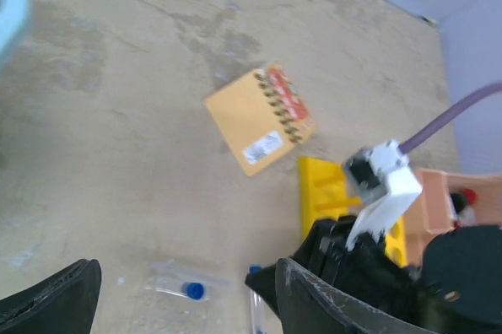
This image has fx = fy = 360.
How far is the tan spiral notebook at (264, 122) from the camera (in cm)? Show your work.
Real size: about 10.4 cm
Endpoints: (238, 79), (284, 153)
Size in the image = sqrt((284 - 238)^2 + (153 - 79)^2) = 87 px
Distance = focal length * real size / size in the image = 360 * 10.4 / 87 = 43.0 cm
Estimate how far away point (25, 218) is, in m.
0.303
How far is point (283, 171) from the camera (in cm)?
46.6
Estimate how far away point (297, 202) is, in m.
0.471
